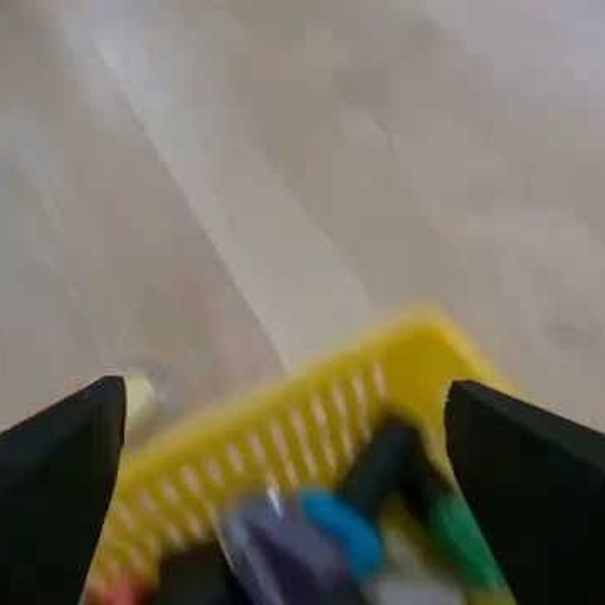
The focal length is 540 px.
Q1. Please estimate how far the yellow basket at (x=259, y=427) lies ahead of the gripper tips along its pointing axis. No need to be exact.
A1. 3 centimeters

Q2. The yellow basket at (x=259, y=427) - up or down from the gripper axis in the wrist image?
A2. down

